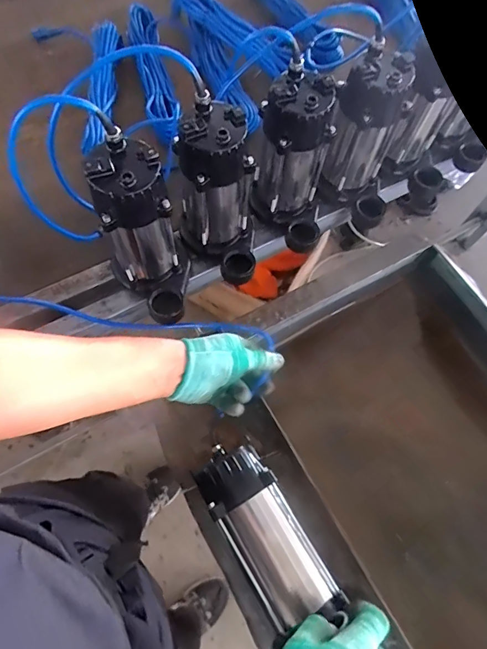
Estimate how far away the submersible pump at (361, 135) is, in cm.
65.0
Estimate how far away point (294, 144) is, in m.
0.579
